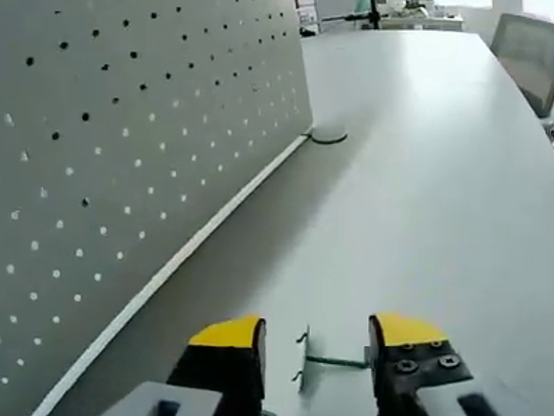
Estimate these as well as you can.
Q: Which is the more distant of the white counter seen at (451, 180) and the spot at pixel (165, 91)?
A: The white counter seen at (451, 180) is deeper.
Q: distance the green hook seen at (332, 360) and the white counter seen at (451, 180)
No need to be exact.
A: It's about 22 centimeters.
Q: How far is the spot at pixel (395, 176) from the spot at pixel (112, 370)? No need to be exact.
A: Straight line: 33 centimeters.
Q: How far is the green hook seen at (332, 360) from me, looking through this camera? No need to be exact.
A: About 16 centimeters.
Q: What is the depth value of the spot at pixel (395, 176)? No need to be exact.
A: Somewhere near 30 centimeters.
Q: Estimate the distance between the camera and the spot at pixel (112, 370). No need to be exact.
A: I'd estimate 18 centimeters.
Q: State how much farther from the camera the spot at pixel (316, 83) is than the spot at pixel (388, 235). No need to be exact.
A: My estimate is 41 centimeters.
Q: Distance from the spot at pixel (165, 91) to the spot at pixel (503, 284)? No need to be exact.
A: 30 centimeters or so.
